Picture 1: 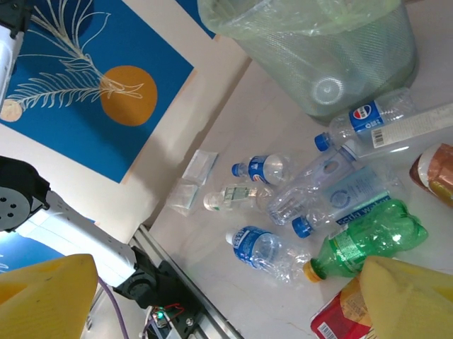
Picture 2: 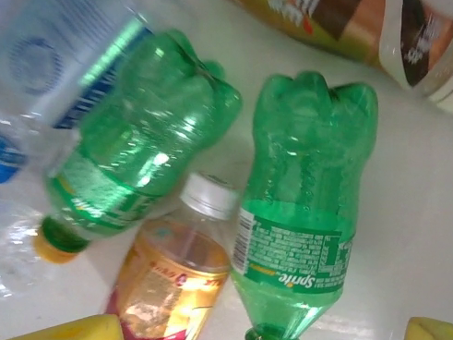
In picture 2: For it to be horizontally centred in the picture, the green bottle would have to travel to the left.
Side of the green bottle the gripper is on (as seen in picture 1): left
